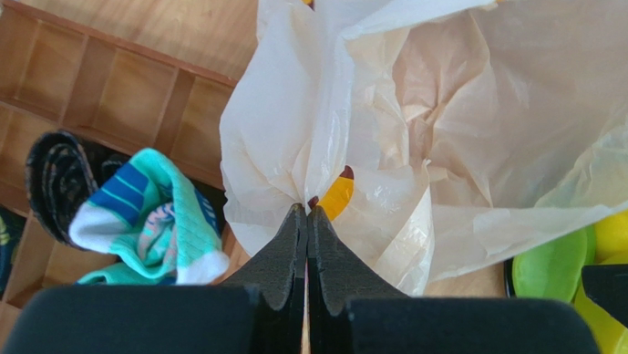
What is the distance between the camera and the spot at pixel [153, 198]? In millimeters, please. Number only.

331

What depth does the camera see the plastic bag located at [463, 108] at? In millimeters, please. Number only.

329

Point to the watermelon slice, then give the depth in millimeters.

Not in frame.

